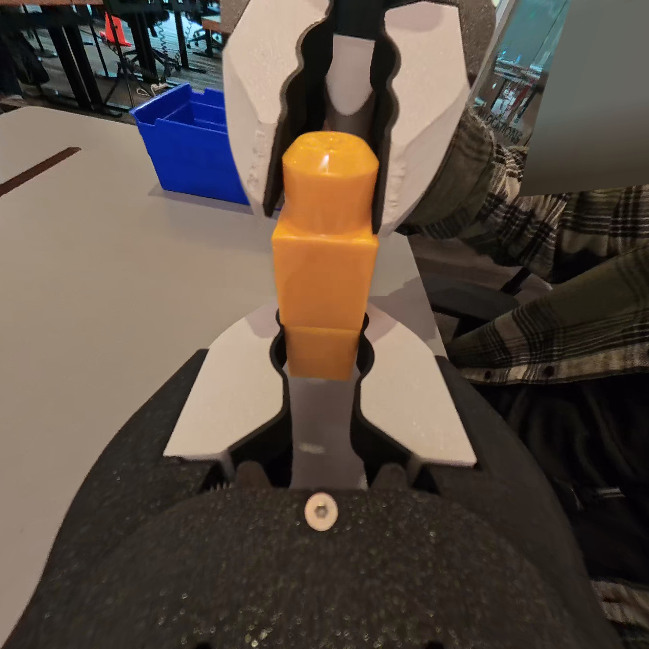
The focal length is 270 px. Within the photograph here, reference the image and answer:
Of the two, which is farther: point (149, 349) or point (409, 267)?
point (409, 267)

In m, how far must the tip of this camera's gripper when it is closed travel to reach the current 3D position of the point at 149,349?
0.202

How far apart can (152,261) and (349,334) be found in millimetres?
325

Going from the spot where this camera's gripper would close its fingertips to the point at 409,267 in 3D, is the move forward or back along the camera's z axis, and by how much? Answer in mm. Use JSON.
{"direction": "forward", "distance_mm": 278}

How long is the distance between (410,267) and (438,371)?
365 mm

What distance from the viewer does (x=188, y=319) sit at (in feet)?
0.939

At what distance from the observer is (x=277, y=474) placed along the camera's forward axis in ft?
0.684

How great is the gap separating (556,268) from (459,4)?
1.026 ft

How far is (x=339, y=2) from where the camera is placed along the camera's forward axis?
106 mm

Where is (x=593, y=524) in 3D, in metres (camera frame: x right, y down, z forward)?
(0.216, 0.160, 0.219)

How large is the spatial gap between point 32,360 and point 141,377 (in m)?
0.089

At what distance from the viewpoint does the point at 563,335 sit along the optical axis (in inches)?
11.75

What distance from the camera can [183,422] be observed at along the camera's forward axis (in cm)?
6.9

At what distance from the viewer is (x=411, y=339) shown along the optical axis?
0.101 m

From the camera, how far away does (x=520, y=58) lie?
265.8 cm

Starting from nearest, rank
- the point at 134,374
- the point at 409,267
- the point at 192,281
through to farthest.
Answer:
the point at 134,374
the point at 192,281
the point at 409,267

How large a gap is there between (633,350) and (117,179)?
0.673 metres

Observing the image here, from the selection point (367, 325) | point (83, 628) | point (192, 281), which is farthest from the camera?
point (192, 281)

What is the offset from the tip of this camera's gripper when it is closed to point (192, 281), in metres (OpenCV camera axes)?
(-0.154, -0.041, 0.178)

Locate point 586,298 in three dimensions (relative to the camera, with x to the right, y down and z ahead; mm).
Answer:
(264, -26, 273)

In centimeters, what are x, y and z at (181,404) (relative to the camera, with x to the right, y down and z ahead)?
(-3.8, 2.2, 7.3)

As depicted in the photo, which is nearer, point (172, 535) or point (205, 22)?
point (172, 535)

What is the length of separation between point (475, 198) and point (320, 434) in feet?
0.863

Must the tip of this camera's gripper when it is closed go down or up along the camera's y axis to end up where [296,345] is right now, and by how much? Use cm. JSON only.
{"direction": "down", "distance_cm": 1.8}

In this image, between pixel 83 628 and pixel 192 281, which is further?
pixel 192 281

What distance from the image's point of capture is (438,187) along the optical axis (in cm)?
23.5

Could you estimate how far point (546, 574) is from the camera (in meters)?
0.046
